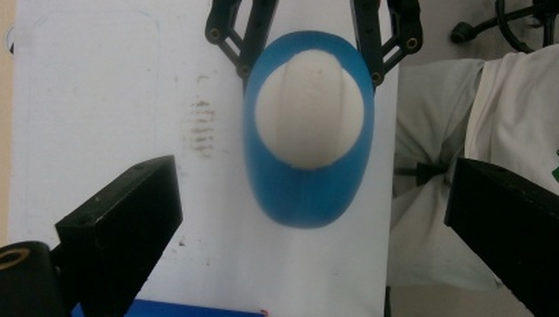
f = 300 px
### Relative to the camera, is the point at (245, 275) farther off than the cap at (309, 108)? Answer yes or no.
yes

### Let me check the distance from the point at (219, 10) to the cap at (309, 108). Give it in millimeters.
The point at (219, 10) and the cap at (309, 108) are 90 mm apart.

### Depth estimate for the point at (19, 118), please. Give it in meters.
The distance from the camera to the point at (19, 118) is 0.400 m.

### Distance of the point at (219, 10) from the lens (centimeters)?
The z-distance from the camera to the point at (219, 10) is 14.1 cm.

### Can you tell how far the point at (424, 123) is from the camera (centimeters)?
Looking through the camera, the point at (424, 123) is about 50.3 cm away.

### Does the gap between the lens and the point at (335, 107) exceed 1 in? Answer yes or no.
yes

